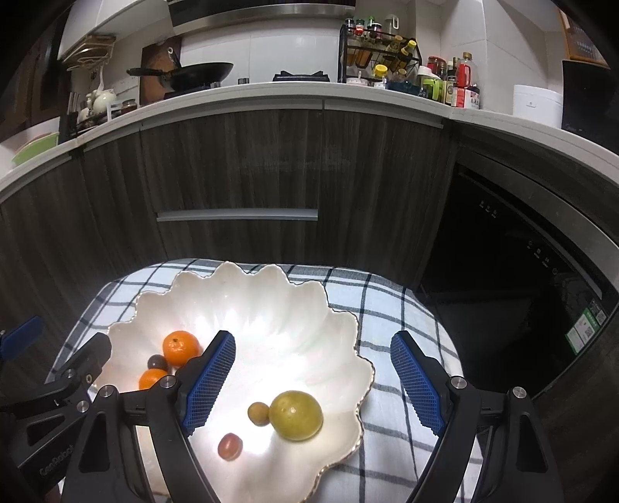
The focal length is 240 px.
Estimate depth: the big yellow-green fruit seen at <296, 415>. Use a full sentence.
Along the camera's viewing axis, the big yellow-green fruit seen at <296, 415> is 0.167m out.
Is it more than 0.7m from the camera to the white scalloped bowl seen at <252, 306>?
No.
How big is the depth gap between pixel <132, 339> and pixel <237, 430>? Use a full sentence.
The camera's distance to pixel <132, 339> is greater than its distance to pixel <237, 430> by 0.028m.
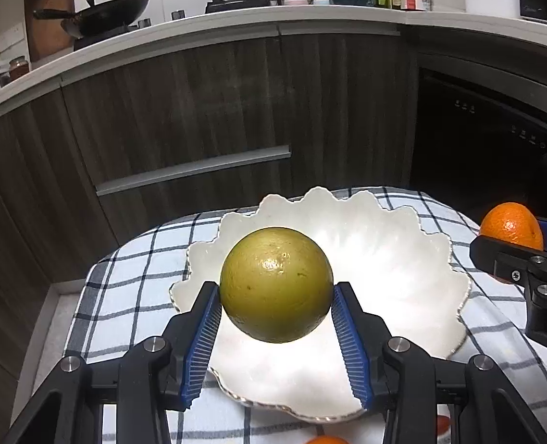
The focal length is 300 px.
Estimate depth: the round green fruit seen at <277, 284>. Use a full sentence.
Along the camera's viewing axis, the round green fruit seen at <277, 284> is 0.101m out.
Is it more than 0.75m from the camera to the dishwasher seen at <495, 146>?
No.
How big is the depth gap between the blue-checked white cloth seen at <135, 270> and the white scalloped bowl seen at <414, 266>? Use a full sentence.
The camera's distance to the blue-checked white cloth seen at <135, 270> is greater than its distance to the white scalloped bowl seen at <414, 266> by 0.075m.
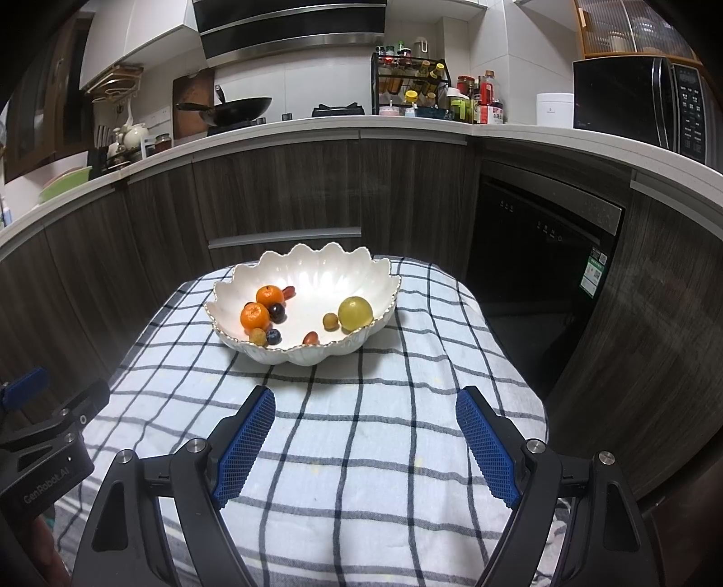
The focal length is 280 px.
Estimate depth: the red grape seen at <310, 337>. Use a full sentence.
Along the camera's viewing axis, the red grape seen at <310, 337> is 0.359m out.
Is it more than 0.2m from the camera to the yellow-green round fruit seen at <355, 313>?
Yes.
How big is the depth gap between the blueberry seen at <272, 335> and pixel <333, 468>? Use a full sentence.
The camera's distance to the blueberry seen at <272, 335> is greater than its distance to pixel <333, 468> by 0.135m.
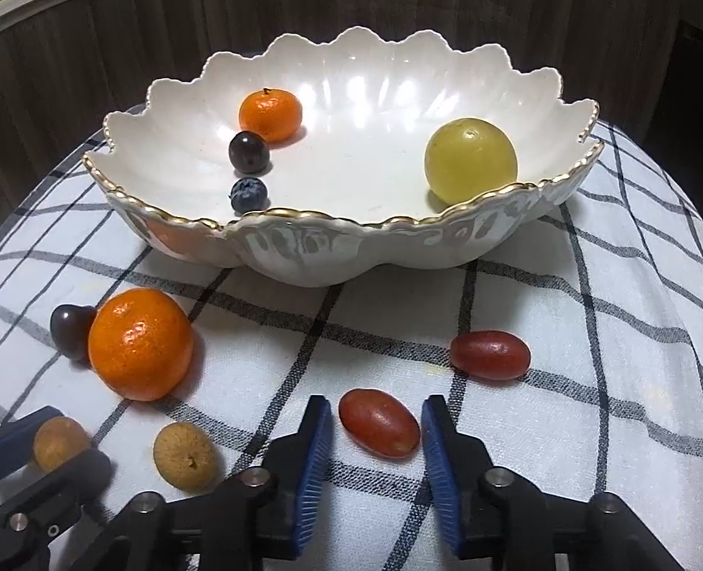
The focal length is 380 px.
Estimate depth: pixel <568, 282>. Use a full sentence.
Along the camera's viewing axis, pixel <568, 282> is 0.158m out.
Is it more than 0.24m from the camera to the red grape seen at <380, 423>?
No.
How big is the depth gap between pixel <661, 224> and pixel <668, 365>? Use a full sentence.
The camera's distance to pixel <661, 224> is greater than its distance to pixel <668, 365> by 0.065m.
